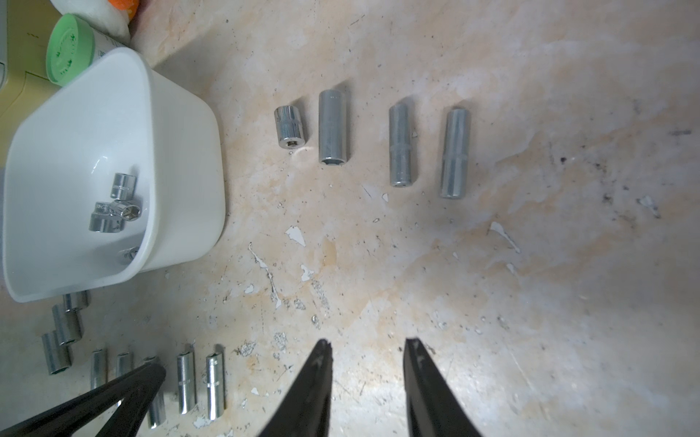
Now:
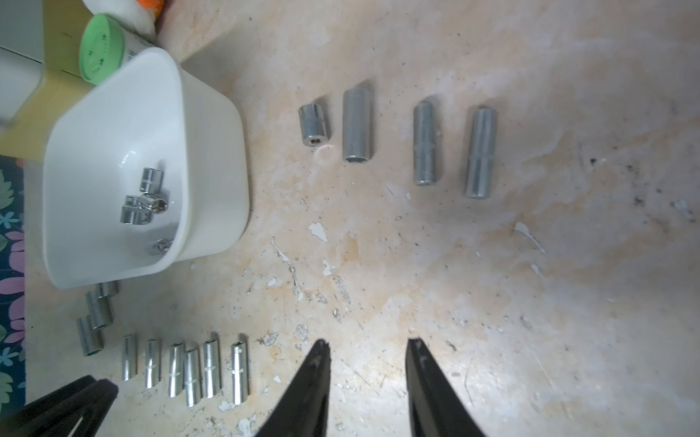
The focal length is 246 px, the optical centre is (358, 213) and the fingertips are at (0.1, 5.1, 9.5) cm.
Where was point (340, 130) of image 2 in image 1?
[317, 132]
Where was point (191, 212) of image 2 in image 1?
[159, 219]
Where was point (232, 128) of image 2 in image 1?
[206, 131]
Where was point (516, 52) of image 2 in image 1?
[488, 54]
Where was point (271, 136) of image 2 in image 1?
[248, 138]
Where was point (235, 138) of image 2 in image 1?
[210, 141]
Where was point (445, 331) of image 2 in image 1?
[424, 335]
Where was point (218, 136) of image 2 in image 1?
[191, 139]
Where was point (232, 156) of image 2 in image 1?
[206, 159]
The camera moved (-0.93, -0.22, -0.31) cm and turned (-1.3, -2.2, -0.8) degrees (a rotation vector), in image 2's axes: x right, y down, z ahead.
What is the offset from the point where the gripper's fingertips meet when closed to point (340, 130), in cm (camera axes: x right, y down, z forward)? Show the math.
Same point in image 1: (317, 132)
Lens distortion: small
Without the rotation = (317, 132) rotated by (1.3, 2.2, 0.8) degrees = (328, 126)
Parallax in x = 328 - 340 = -12 px
Pixels from centre = 328 - 358 = -30 px
Depth = (focal length · move right - pixels from centre · move ahead) / parallax = (246 · (-0.93) - (-30) · (-0.31)) / (-12) = (-228.78 - 9.3) / (-12) = -238.08 / (-12) = 19.8 cm
Right of the camera ≈ -1.5 cm
Down from the camera ≈ -6.3 cm
From the fingertips = (right, down, depth) - fingertips = (-1.5, -6.3, 19.8) - (0.1, 5.1, 9.5) = (-1.6, -11.4, 10.3) cm
Between the fingers? no
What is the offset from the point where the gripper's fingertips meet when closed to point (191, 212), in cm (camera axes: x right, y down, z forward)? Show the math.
Same point in image 1: (159, 219)
Lens distortion: small
Without the rotation = (159, 219) rotated by (1.3, 2.2, 0.8) degrees = (174, 211)
Parallax in x = 174 - 191 = -17 px
Pixels from centre = 174 - 358 = -184 px
Depth = (focal length · move right - pixels from centre · move ahead) / parallax = (246 · (-0.93) - (-184) · (-0.31)) / (-17) = (-228.78 - 57.04) / (-17) = -285.82 / (-17) = 16.8 cm
Right of the camera = (x - centre x) · depth / focal length = (191 - 358) · 16.8 / 246 = -11.4 cm
Down from the camera = (y - centre y) · depth / focal length = (212 - 213) · 16.8 / 246 = -0.1 cm
From the fingertips = (right, down, depth) - fingertips = (-11.4, -0.1, 16.8) - (0.1, 5.1, 9.5) = (-11.5, -5.2, 7.3) cm
Between the fingers? no
